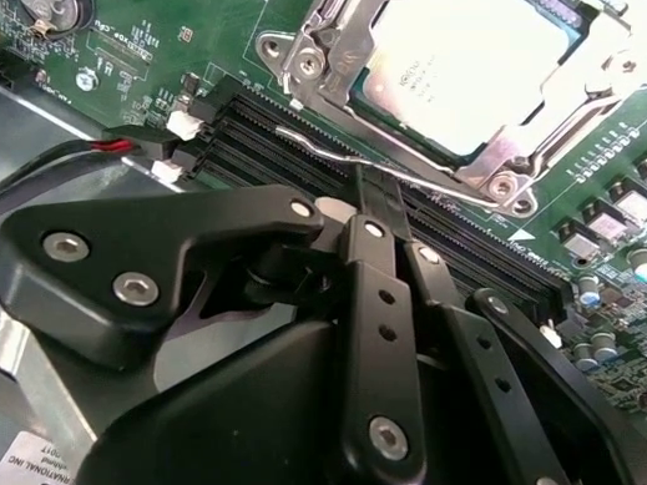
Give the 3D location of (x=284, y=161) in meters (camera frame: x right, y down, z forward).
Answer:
(-0.013, -0.028, 0.166)

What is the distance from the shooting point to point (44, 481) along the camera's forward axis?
113 mm

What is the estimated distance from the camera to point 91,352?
2.75 inches

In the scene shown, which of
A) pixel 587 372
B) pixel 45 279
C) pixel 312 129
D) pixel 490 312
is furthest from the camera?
pixel 587 372

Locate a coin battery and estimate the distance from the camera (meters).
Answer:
(51,0), 0.146 meters

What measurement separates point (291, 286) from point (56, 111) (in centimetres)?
12.3

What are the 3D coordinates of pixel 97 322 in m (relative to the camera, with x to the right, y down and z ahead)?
(-0.031, 0.011, 0.067)

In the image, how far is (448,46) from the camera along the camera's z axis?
0.126 m

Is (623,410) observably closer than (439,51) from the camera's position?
No

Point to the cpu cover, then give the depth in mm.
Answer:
(636,55), 120 mm

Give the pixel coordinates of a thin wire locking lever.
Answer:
[317,148]

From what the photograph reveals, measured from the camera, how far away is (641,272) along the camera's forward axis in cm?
15.6

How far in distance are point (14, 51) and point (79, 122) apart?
0.031m

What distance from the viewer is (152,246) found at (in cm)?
8.2

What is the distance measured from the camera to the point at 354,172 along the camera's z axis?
0.504 ft

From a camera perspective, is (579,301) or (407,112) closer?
(407,112)

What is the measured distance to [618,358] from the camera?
19.7 cm

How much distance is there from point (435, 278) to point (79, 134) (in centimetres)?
13.8

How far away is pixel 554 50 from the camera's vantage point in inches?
4.75

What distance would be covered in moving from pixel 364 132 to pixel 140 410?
0.113 m
